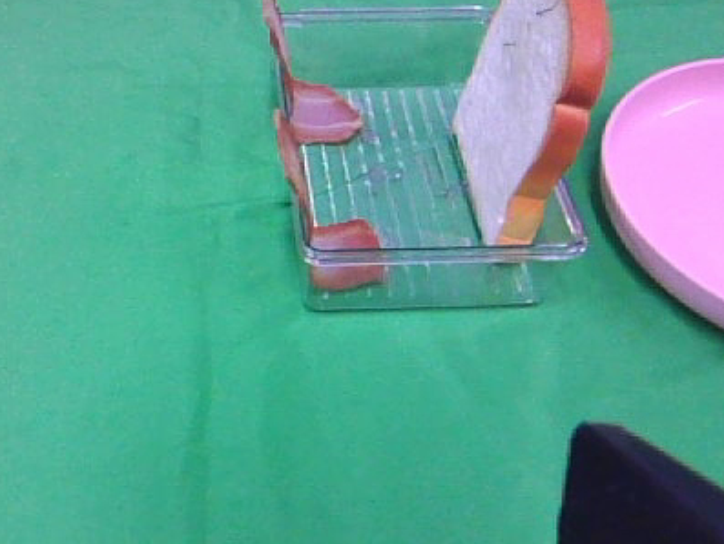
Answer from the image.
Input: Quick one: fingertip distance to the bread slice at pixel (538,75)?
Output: About 13 in.
